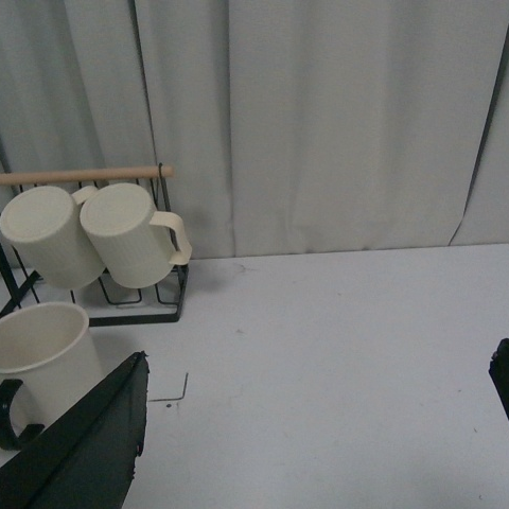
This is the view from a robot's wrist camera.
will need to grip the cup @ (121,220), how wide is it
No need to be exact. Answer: 9 cm
